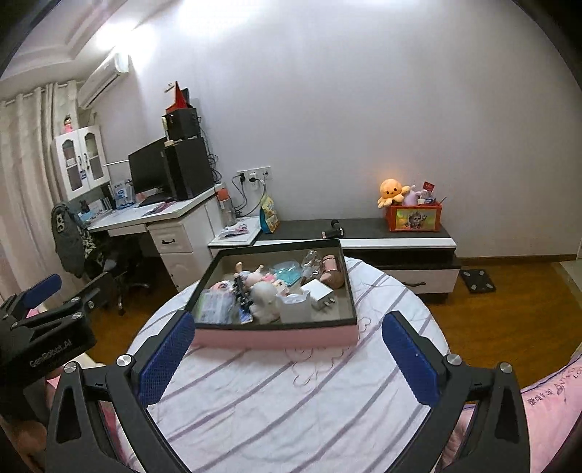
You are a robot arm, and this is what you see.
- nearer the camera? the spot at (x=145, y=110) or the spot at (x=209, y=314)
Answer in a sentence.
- The spot at (x=209, y=314) is closer to the camera.
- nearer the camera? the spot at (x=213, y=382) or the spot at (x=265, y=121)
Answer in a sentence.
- The spot at (x=213, y=382) is closer to the camera.
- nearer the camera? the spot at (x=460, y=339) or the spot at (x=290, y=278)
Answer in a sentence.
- The spot at (x=290, y=278) is closer to the camera.
